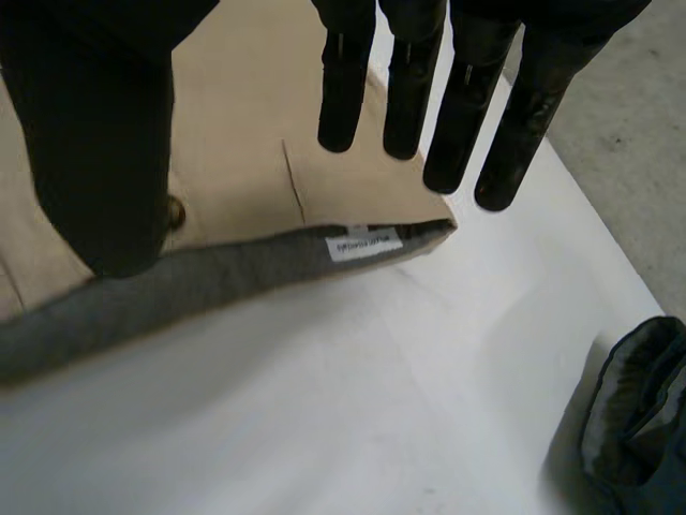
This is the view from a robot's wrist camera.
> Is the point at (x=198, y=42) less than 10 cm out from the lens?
nope
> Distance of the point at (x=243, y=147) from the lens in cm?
27.7 cm
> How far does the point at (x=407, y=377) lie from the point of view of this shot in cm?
26.7 cm
